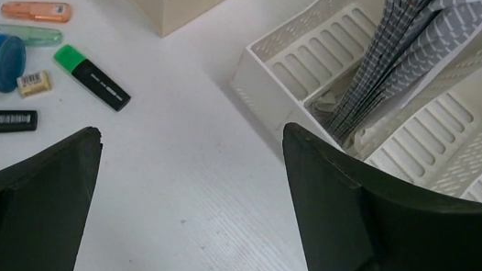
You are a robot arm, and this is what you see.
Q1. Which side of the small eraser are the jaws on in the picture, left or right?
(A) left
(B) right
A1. B

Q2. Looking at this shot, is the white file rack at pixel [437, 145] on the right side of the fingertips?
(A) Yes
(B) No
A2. A

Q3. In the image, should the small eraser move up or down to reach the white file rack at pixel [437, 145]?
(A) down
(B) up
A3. A

